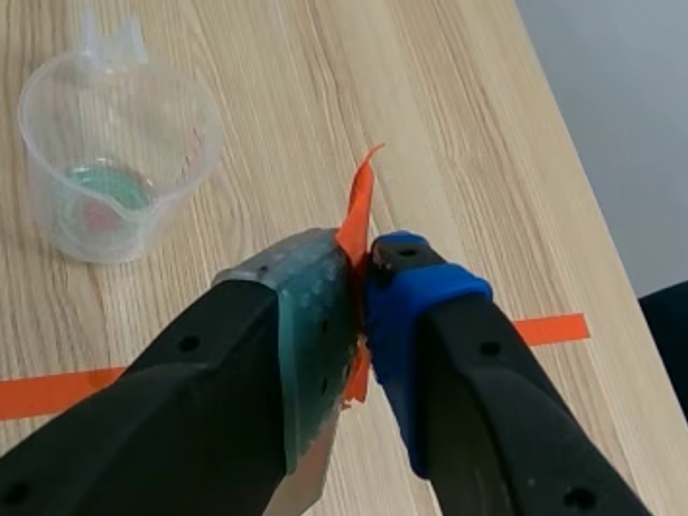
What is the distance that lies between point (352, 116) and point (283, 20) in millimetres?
92

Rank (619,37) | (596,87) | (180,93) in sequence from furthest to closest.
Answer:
(596,87) > (619,37) > (180,93)

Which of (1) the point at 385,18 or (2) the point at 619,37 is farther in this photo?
(2) the point at 619,37

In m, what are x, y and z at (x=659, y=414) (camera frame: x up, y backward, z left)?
(-0.117, -0.543, -0.236)

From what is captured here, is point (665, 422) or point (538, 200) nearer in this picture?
point (665, 422)

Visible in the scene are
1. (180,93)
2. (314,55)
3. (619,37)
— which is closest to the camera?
(180,93)

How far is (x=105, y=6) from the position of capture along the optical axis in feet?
1.699

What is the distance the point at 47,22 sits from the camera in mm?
495

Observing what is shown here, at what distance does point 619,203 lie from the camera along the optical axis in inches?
46.47

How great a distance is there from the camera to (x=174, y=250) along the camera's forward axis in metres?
0.459

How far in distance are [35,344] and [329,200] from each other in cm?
20.2

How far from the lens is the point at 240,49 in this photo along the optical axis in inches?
21.43

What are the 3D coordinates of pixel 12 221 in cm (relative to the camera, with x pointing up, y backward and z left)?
(2.0, -43.1, 17.8)

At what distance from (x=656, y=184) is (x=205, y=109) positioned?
90.1 cm

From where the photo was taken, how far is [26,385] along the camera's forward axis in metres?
0.396

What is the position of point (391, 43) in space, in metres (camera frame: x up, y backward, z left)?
(0.173, -0.608, -0.039)

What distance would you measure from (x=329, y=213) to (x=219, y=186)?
0.074 meters

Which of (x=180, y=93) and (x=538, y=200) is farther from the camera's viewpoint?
(x=538, y=200)

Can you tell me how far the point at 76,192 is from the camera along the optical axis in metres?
0.356

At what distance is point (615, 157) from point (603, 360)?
0.649 metres

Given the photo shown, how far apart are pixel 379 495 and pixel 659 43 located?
764 mm

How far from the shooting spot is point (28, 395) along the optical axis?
395mm

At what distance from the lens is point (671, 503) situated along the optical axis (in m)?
0.513
